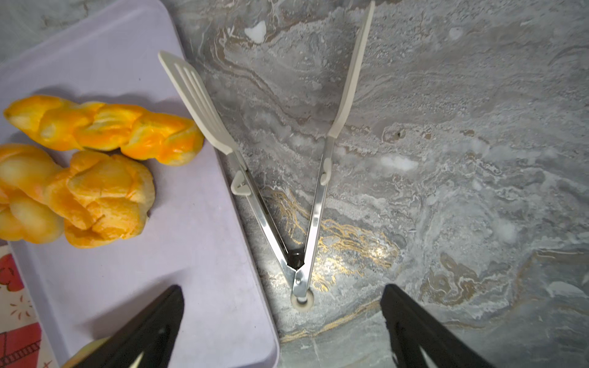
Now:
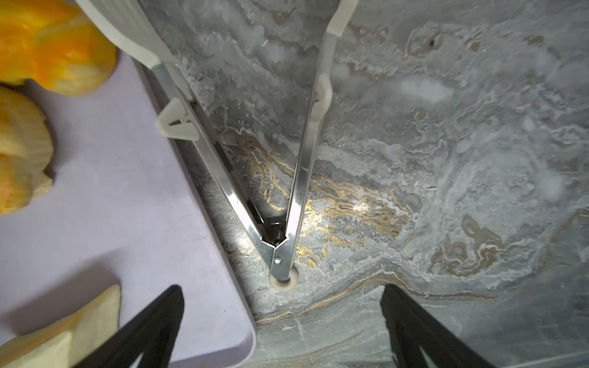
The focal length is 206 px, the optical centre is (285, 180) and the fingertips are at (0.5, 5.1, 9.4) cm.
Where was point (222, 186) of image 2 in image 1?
[262, 225]
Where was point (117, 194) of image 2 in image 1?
[188, 229]
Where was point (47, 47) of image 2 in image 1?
[173, 144]
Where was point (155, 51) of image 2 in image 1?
[230, 146]
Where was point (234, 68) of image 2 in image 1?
[271, 149]
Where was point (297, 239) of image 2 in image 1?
[312, 267]
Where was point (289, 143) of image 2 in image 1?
[306, 196]
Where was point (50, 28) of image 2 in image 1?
[176, 134]
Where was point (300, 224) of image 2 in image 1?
[314, 255]
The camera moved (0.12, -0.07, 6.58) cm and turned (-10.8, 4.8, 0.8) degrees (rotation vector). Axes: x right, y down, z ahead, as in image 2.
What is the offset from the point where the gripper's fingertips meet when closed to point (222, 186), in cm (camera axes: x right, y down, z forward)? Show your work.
Match in image 1: (262, 225)
Lens distortion: small
Without the rotation = (262, 225) rotated by (10.8, -4.8, -0.8) degrees = (245, 186)
Parallax in x = 245 - 222 = 23 px
Pixels from centre = 245 - 285 = -40 px
Depth = (focal length · move right - pixels from centre · move ahead) / parallax = (206 · 0.12 - (-40) · 6.58) / 23 = (24.72 - (-263.2)) / 23 = 287.92 / 23 = 12.5 cm
Right of the camera = (x - centre x) · depth / focal length = (222 - 285) · 12.5 / 206 = -3.8 cm
Down from the camera = (y - centre y) · depth / focal length = (186 - 180) · 12.5 / 206 = 0.4 cm
From the fingertips = (right, down, depth) - fingertips = (-3.8, 0.4, 12.5) - (0.5, 5.1, 9.4) = (-4.3, -4.7, 3.1) cm
Between the fingers? no
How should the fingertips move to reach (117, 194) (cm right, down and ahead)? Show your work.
Match in image 1: (188, 229)
Lens distortion: small
Without the rotation = (188, 229) rotated by (10.8, -4.8, -0.8) degrees = (169, 192)
Parallax in x = 169 - 117 = 52 px
Pixels from centre = 169 - 285 = -116 px
Depth = (focal length · move right - pixels from centre · move ahead) / parallax = (206 · 0.12 - (-116) · 6.58) / 52 = (24.72 - (-763.28)) / 52 = 788 / 52 = 15.2 cm
Right of the camera = (x - centre x) · depth / focal length = (117 - 285) · 15.2 / 206 = -12.4 cm
Down from the camera = (y - centre y) · depth / focal length = (194 - 180) · 15.2 / 206 = 1.0 cm
From the fingertips = (right, down, depth) - fingertips = (-12.4, 1.0, 15.2) - (0.5, 5.1, 9.4) = (-12.9, -4.1, 5.8) cm
Between the fingers? no
